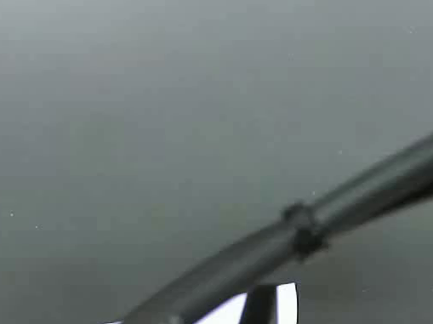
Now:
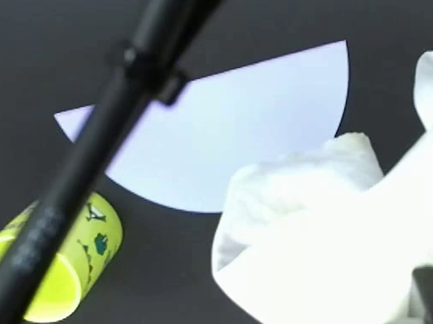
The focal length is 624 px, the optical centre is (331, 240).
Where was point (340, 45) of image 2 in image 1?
[291, 285]
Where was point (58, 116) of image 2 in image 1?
out of view
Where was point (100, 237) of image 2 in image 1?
out of view
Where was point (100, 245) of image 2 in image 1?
out of view
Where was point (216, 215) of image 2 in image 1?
out of view
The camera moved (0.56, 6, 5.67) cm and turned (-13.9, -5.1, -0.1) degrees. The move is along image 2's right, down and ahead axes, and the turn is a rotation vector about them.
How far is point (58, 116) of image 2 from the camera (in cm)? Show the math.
Match in image 1: out of view, so can't triangulate
Estimated depth ≈ 54.2 cm
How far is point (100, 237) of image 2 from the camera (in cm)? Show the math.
Match in image 1: out of view, so can't triangulate
Estimated depth ≈ 55.5 cm
